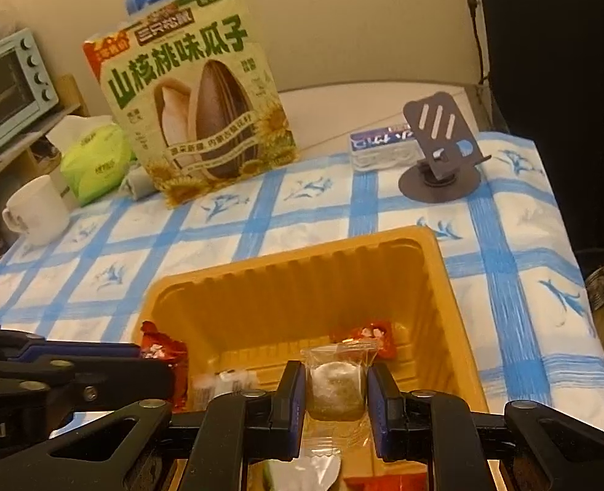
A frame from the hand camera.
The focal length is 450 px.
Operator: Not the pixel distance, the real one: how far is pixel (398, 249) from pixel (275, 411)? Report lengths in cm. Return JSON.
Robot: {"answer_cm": 23.3}
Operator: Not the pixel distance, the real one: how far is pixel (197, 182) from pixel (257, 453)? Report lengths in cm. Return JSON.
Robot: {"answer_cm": 53.4}
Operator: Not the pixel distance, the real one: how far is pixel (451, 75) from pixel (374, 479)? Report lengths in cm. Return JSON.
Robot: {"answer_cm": 112.2}
